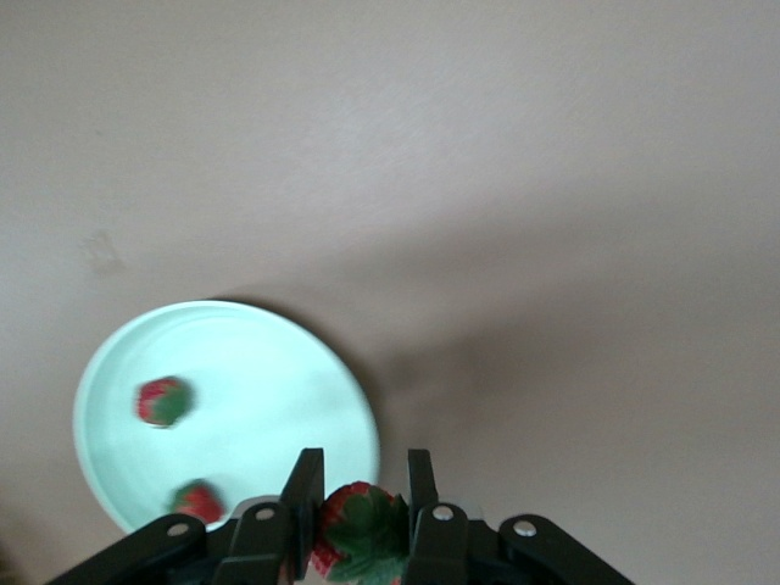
To be in the horizontal centre of the wrist-camera image, the strawberry @ x=166, y=396 would need to be nudged to the right.
Measured along the camera's axes, the move that sends the pale mint-green plate @ x=274, y=393 to where the strawberry @ x=166, y=396 is comes to 7 cm left, 0 cm down and 1 cm back.
